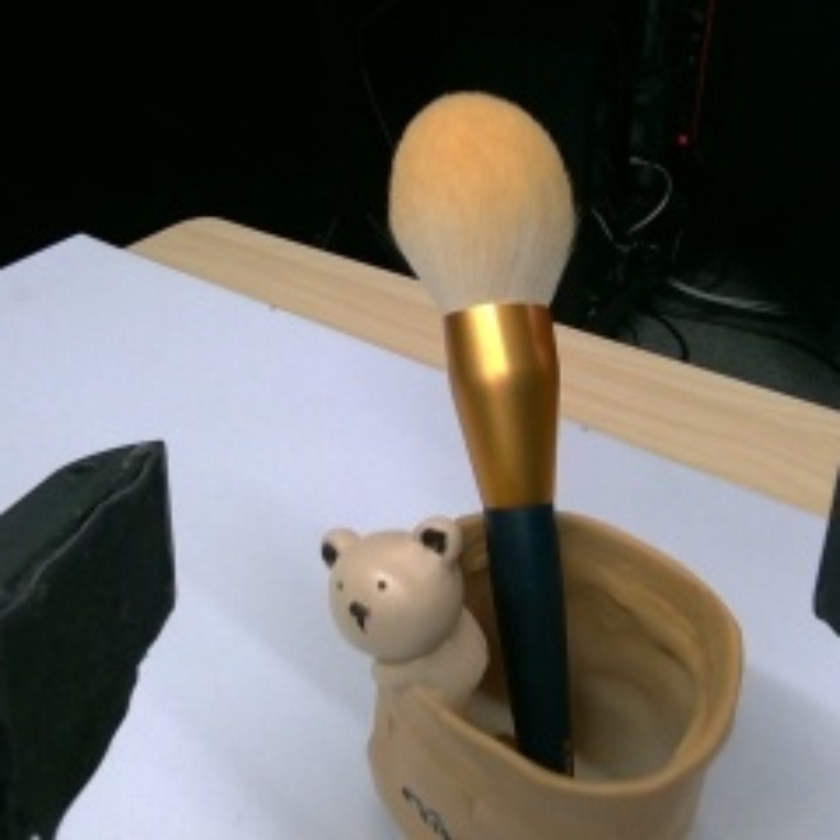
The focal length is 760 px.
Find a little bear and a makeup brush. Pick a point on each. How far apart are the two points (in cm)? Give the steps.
Little bear: pixel (397, 589), depth ~ 14.5 cm
Makeup brush: pixel (477, 180), depth ~ 16.2 cm
Gap in the image plane ~ 8.5 cm
Depth gap = 16.2 - 14.5 = 1.7 cm
Straight-line distance = sqrt(gap in the image plane**2 + depth gap**2) = sqrt(8.5**2 + 1.7**2) = 8.7 cm
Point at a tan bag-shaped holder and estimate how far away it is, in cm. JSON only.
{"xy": [652, 631], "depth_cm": 18.4}
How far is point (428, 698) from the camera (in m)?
0.151
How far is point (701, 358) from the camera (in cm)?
149.0
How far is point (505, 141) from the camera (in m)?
0.165
